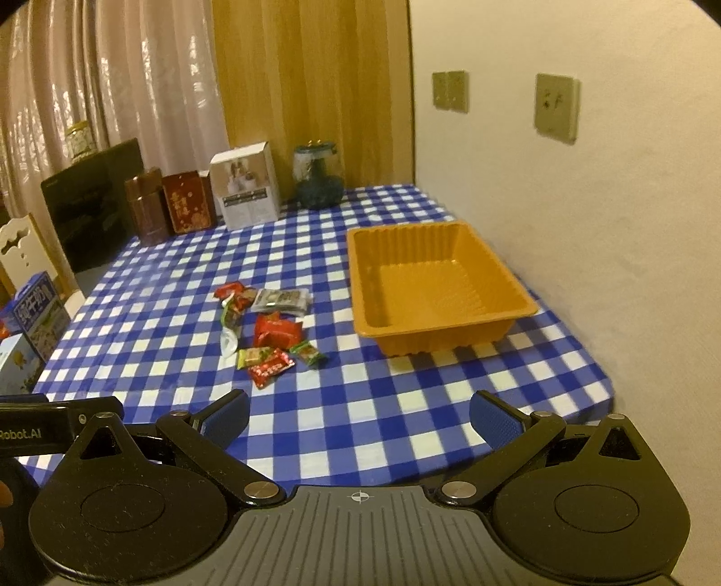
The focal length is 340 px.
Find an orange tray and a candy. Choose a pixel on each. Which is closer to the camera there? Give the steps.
Orange tray: pixel (429, 287), depth ≈ 52.2 cm
Candy: pixel (279, 361), depth ≈ 40.9 cm
Depths: 40.9 < 52.2
Answer: candy
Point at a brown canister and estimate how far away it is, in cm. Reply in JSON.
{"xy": [143, 190], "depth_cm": 69.5}
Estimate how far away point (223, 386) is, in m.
0.389
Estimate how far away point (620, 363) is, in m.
0.314
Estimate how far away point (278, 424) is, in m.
0.341
